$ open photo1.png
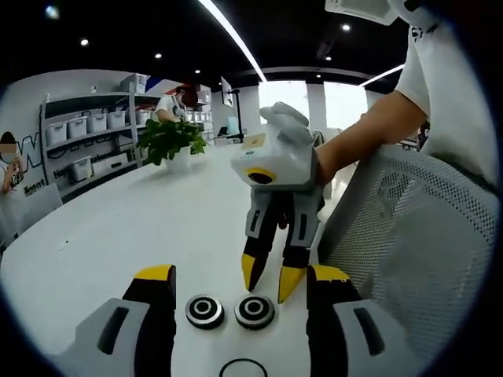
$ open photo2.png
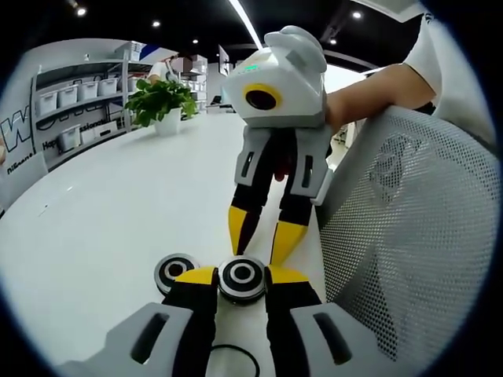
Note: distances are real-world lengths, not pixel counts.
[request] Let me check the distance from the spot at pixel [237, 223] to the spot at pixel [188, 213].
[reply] approximately 9.3 cm
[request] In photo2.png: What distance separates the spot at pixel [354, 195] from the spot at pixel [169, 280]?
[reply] approximately 22.0 cm
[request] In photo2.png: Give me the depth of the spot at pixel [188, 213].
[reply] approximately 21.5 cm
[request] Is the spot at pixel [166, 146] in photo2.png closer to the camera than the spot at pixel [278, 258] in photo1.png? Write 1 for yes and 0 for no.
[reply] 0
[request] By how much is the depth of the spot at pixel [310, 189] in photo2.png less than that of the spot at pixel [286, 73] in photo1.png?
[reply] 433.9 cm
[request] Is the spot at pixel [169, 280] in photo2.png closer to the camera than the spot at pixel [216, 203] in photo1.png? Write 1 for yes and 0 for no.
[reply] 1
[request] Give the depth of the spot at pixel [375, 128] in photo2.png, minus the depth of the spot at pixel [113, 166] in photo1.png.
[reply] -165.2 cm
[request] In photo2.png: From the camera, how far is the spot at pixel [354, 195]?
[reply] approximately 17.9 cm
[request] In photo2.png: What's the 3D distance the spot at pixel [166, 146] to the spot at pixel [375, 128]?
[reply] approximately 59.9 cm
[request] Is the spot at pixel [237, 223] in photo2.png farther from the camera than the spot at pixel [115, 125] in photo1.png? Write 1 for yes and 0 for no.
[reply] 0
